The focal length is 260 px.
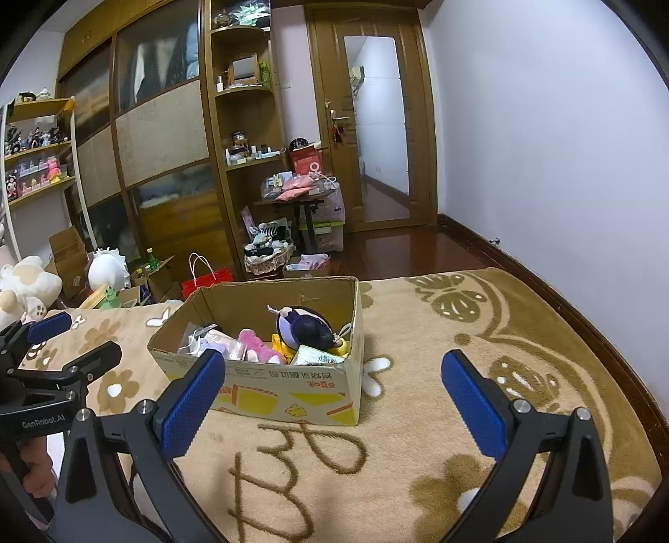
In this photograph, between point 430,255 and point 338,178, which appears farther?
point 338,178

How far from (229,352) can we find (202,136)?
130.4 centimetres

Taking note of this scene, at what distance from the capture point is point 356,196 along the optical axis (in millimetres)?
1940

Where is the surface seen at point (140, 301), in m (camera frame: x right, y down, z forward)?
(-0.867, 0.109, 0.921)

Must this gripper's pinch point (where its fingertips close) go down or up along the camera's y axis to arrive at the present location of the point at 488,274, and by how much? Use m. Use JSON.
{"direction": "up", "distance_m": 0.044}

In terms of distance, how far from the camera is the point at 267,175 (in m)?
1.45

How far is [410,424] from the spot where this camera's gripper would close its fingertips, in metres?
0.18

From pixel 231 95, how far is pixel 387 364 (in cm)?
145.7

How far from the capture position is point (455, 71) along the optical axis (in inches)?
47.72

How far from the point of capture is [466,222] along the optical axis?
1693 millimetres

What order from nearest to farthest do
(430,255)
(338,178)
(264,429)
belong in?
(264,429), (430,255), (338,178)

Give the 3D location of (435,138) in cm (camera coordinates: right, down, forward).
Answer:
(80.9, -111.1, 173.1)

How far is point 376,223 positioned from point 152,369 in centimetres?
196.1

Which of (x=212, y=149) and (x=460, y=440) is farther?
(x=212, y=149)

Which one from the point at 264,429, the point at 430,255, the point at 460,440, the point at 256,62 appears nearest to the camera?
the point at 460,440

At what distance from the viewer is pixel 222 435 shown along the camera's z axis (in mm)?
247

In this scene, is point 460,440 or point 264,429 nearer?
point 460,440

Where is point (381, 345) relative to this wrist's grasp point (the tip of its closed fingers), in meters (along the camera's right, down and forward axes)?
(0.067, 0.060, 0.225)

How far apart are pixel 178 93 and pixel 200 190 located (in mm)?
617

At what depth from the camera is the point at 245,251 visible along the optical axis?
141.7cm

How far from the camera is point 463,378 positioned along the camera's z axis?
0.269 ft

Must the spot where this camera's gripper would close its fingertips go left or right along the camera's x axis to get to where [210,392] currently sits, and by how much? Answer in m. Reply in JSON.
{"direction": "left", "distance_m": 0.050}

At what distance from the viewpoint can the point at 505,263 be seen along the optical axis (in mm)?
1289

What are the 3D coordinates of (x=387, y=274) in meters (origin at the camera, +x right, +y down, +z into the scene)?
(0.313, -0.020, 1.485)

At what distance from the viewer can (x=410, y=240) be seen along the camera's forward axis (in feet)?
6.18

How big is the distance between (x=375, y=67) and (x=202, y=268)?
1932mm

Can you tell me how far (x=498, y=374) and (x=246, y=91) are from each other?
60.76 inches
